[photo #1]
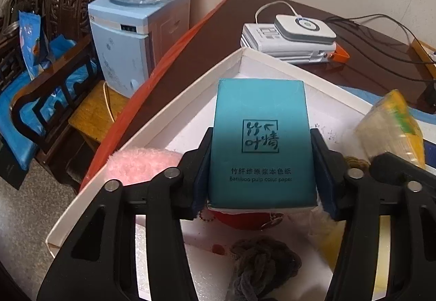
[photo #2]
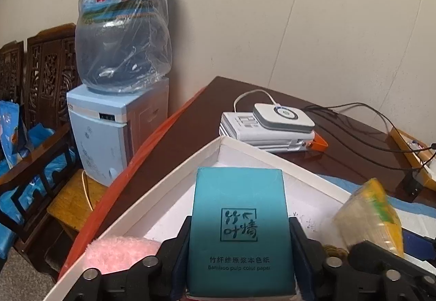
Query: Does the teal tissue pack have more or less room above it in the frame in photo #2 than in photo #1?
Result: more
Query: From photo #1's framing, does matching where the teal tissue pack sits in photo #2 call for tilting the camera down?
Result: no
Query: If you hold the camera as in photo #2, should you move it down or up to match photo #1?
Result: down
